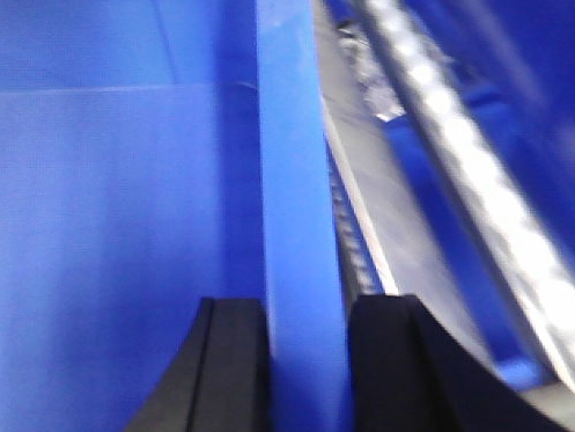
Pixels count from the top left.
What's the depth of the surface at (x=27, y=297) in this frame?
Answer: Approximately 28.6 cm
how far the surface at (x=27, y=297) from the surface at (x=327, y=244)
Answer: Approximately 20.3 cm
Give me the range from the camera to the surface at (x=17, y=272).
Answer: Approximately 29.2 cm
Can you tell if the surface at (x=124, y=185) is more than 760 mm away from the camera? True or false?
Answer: False
